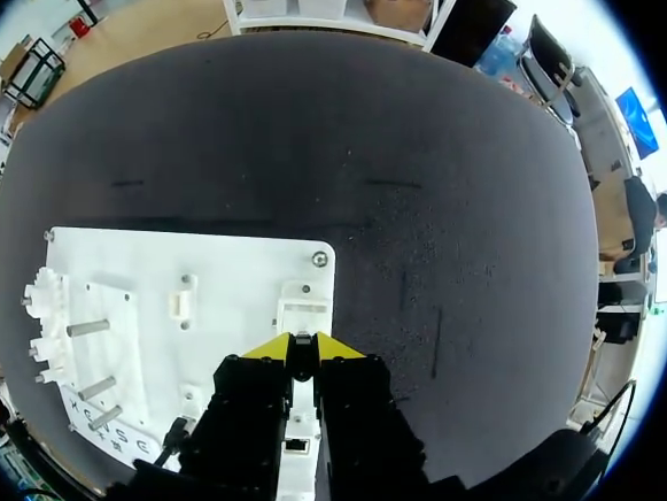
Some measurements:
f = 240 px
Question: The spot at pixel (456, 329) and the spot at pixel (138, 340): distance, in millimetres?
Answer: 239 millimetres

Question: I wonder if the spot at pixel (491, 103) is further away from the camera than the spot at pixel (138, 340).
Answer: yes

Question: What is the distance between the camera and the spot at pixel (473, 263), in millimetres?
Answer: 170 millimetres

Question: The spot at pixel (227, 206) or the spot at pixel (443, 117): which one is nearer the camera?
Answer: the spot at pixel (227, 206)

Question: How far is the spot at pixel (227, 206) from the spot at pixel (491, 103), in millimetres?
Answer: 291 millimetres

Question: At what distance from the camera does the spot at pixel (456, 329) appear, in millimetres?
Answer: 163 millimetres

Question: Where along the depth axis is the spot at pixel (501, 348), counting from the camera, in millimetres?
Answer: 168 millimetres

